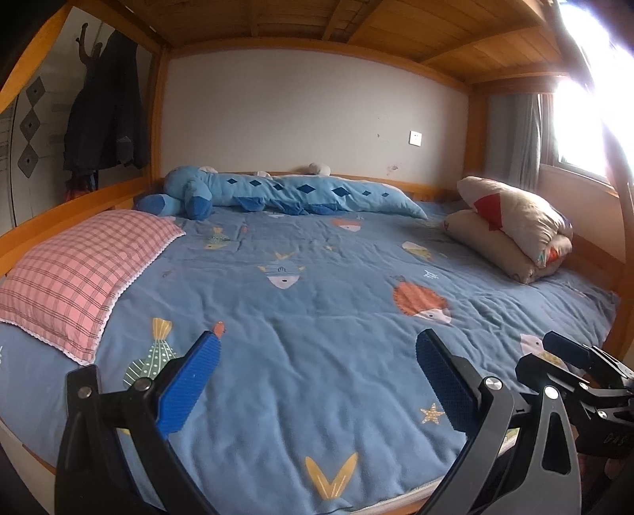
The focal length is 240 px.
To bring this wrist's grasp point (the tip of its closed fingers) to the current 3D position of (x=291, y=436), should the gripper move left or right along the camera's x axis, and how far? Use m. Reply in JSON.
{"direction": "left", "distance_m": 0.033}

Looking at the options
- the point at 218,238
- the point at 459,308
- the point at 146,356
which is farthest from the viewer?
the point at 218,238

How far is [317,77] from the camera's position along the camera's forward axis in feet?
3.535

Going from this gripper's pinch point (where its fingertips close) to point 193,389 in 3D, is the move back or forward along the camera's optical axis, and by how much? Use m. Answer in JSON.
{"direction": "back", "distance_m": 0.050}

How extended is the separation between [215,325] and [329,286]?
0.902 ft

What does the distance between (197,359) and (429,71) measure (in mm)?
1780

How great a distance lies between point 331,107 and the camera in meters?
1.176

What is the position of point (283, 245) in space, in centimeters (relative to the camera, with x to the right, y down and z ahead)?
(-11.7, -6.6, 81.2)

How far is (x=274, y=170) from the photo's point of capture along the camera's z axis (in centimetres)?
126.8

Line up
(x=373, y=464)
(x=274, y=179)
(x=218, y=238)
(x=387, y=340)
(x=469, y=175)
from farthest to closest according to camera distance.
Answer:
1. (x=469, y=175)
2. (x=274, y=179)
3. (x=218, y=238)
4. (x=387, y=340)
5. (x=373, y=464)

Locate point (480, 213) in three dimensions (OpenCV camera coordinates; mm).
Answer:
(689, -217, 857)

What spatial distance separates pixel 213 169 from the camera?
3.626 feet

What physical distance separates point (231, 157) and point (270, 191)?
13.57 inches

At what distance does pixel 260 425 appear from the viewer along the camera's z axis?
0.244 m

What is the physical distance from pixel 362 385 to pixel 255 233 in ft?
2.340

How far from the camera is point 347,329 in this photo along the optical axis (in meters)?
0.426

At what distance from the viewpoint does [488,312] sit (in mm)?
478

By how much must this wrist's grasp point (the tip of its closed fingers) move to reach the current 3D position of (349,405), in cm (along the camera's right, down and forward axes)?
(4.0, 15.1, 15.0)

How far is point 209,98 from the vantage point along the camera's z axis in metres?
1.022

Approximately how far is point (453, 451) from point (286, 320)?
35.9 cm

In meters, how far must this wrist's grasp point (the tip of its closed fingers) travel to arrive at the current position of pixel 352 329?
0.314

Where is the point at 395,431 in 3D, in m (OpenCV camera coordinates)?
(0.097, 0.212, 0.245)

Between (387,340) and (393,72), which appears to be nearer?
(387,340)

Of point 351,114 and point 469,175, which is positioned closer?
point 351,114

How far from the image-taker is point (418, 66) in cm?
104.8

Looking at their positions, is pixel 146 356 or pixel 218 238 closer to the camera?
pixel 146 356

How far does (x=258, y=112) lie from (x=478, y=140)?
1437 millimetres
